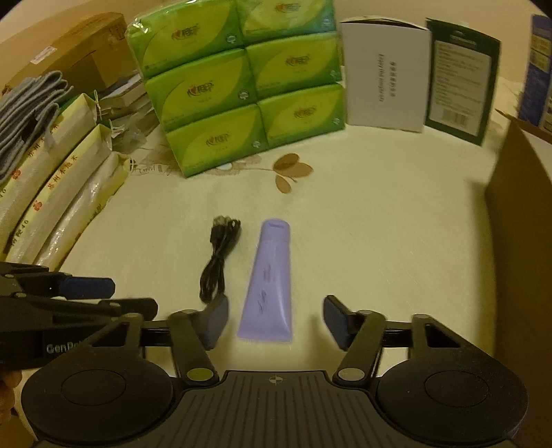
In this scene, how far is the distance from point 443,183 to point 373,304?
0.650 feet

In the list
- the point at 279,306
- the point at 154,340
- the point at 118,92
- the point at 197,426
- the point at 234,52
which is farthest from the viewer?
the point at 118,92

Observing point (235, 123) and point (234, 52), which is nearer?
point (234, 52)

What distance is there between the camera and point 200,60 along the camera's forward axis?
0.815 feet

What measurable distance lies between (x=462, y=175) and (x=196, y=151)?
1.230 feet

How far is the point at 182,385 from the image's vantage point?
0.055 meters

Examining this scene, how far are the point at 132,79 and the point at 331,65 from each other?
476 mm

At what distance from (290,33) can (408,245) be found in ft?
0.955

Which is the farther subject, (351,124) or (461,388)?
(351,124)

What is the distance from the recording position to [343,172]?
31.5cm

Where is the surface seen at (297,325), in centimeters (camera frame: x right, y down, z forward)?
(1.8, 7.0, 20.2)

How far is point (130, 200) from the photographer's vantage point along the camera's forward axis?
0.360 metres

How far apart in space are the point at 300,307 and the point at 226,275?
78 mm

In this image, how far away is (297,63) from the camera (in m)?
0.285

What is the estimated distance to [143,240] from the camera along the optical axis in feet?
0.972

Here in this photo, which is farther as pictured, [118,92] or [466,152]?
[118,92]

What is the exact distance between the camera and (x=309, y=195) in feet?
0.971

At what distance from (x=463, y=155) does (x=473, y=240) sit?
177 mm

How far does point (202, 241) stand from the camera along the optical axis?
10.95 inches

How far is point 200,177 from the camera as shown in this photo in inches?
14.14

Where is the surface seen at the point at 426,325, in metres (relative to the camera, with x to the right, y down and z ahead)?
(0.054, 0.031, 0.077)

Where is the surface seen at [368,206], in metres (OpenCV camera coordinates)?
(0.104, -0.037, 0.272)

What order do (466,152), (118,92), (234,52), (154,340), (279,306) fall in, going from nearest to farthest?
(154,340)
(279,306)
(234,52)
(466,152)
(118,92)
